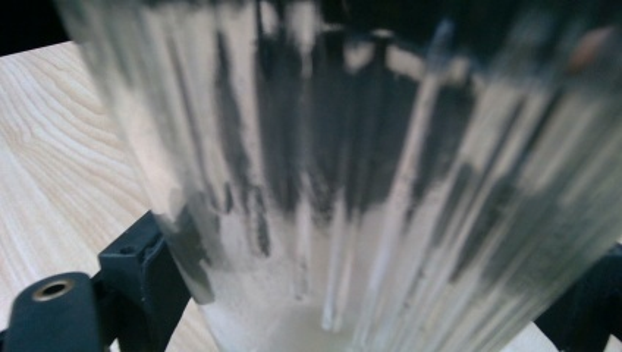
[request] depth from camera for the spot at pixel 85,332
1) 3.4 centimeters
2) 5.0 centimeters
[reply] 2) 5.0 centimeters
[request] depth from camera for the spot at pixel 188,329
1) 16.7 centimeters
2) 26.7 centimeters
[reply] 1) 16.7 centimeters
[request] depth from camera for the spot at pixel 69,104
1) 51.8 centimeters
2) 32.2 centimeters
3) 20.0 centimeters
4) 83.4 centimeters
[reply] 2) 32.2 centimeters
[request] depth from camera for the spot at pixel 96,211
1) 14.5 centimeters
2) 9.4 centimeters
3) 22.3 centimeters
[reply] 3) 22.3 centimeters
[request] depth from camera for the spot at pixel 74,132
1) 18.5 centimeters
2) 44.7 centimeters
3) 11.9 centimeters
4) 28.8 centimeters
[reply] 4) 28.8 centimeters
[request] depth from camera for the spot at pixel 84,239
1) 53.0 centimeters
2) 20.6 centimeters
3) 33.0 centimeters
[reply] 2) 20.6 centimeters
